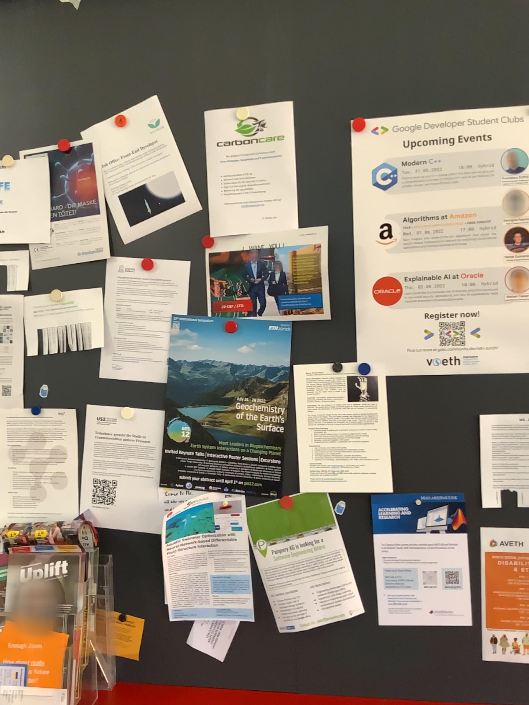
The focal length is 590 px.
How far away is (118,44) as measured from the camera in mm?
1422

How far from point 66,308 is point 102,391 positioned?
0.22 m

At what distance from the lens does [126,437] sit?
143 centimetres

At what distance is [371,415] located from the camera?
1.34 meters

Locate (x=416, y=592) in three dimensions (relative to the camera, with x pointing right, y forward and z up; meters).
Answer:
(0.34, 1.32, -0.56)

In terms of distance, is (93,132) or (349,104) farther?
(93,132)

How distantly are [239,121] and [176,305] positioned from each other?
0.46 m

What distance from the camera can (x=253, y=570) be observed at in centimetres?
137

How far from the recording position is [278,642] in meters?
1.37

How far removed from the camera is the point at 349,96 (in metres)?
1.34

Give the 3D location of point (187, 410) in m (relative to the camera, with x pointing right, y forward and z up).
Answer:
(-0.18, 1.40, -0.16)

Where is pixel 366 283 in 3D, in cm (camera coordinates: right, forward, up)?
(23, 133, 14)

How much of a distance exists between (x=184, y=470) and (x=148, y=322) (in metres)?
0.37

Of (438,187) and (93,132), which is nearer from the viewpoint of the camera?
(438,187)

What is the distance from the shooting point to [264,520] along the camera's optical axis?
1.37m

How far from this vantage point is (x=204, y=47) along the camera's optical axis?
1391 mm

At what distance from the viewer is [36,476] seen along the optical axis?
57.7 inches

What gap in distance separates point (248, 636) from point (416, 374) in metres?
0.73

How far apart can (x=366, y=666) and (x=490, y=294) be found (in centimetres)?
89

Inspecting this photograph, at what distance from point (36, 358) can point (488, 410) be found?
1.08 metres
